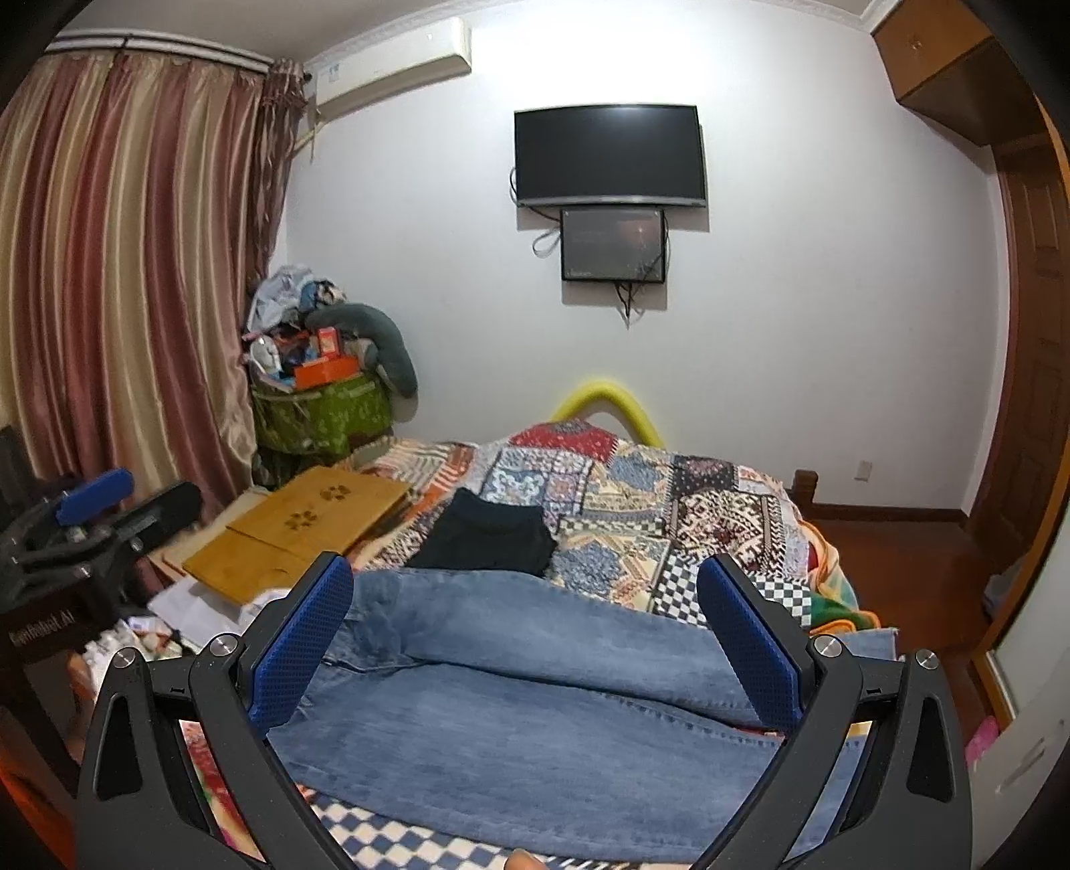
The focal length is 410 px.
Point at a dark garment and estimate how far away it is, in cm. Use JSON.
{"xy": [473, 536], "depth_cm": 67.6}
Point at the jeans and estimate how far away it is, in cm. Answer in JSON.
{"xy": [503, 708], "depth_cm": 30.6}
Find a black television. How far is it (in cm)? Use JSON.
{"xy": [577, 155], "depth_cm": 124.6}
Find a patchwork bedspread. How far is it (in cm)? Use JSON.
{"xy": [633, 514], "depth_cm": 73.0}
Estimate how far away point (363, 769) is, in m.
0.230
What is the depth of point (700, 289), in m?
1.373
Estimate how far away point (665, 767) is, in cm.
24.4
